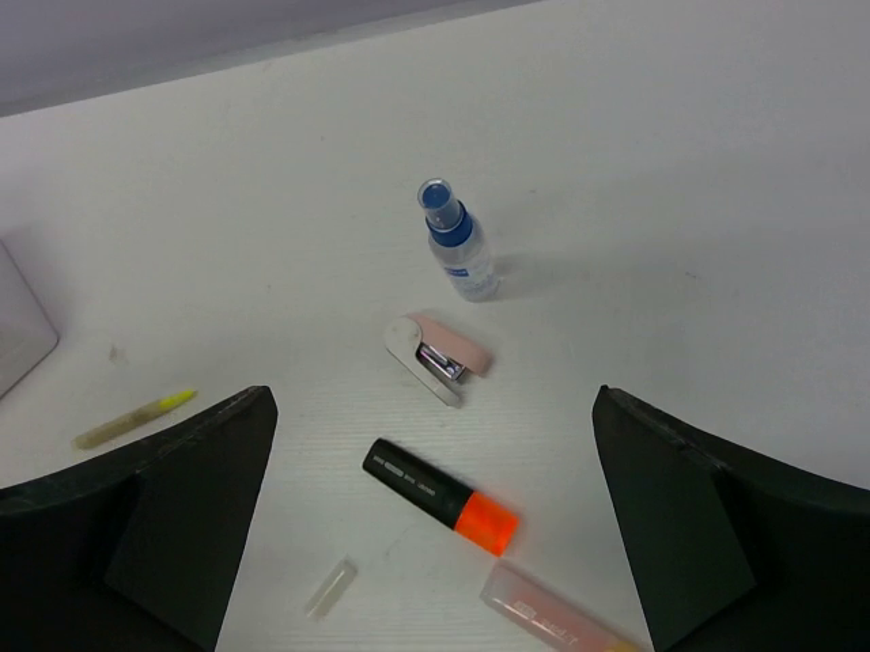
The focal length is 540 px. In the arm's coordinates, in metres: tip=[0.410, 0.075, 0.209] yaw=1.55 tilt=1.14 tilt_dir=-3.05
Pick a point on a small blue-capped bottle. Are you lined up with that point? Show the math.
Small blue-capped bottle: at (456, 251)
Where the gripper would land if it went straight down: (512, 439)
Offset right in the picture ≈ -0.018 m
Offset up in the picture ≈ 0.096 m
Picture right, in the arm's axes = (cos(yaw), sin(yaw)) = (cos(1.55), sin(1.55)) = (0.021, 1.000)
Picture up, in the arm's axes = (-sin(yaw), cos(yaw)) = (-1.000, 0.021)
Move = offset right · picture right + offset up · picture up = -0.018 · (0.021, 1.000) + 0.096 · (-1.000, 0.021) = (-0.096, -0.016) m
New position = tip + move = (0.410, 0.075) + (-0.096, -0.016) = (0.314, 0.059) m
Distance to move = √((-0.096)² + (-0.016)²) = 0.097 m
Lined up (within 0.02 m)? 0.097 ≥ 0.02, so no
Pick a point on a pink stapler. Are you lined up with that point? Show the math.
Pink stapler: at (437, 361)
Where the gripper would land if it went straight down: (512, 439)
Offset right in the picture ≈ -0.044 m
Offset up in the picture ≈ 0.048 m
Picture right, in the arm's axes = (cos(yaw), sin(yaw)) = (cos(1.55), sin(1.55)) = (0.021, 1.000)
Picture up, in the arm's axes = (-sin(yaw), cos(yaw)) = (-1.000, 0.021)
Move = offset right · picture right + offset up · picture up = -0.044 · (0.021, 1.000) + 0.048 · (-1.000, 0.021) = (-0.049, -0.043) m
New position = tip + move = (0.410, 0.075) + (-0.049, -0.043) = (0.361, 0.032) m
Distance to move = √((-0.049)² + (-0.043)²) = 0.065 m
Lined up (within 0.02 m)? 0.065 ≥ 0.02, so no
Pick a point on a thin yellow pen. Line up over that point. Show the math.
Thin yellow pen: at (133, 420)
Where the gripper would land if it went straight down: (512, 439)
Offset right in the picture ≈ -0.289 m
Offset up in the picture ≈ 0.017 m
Picture right, in the arm's axes = (cos(yaw), sin(yaw)) = (cos(1.55), sin(1.55)) = (0.021, 1.000)
Picture up, in the arm's axes = (-sin(yaw), cos(yaw)) = (-1.000, 0.021)
Move = offset right · picture right + offset up · picture up = -0.289 · (0.021, 1.000) + 0.017 · (-1.000, 0.021) = (-0.023, -0.289) m
New position = tip + move = (0.410, 0.075) + (-0.023, -0.289) = (0.387, -0.214) m
Distance to move = √((-0.023)² + (-0.289)²) = 0.290 m
Lined up before moving (within 0.02 m)? 0.290 ≥ 0.02, so no
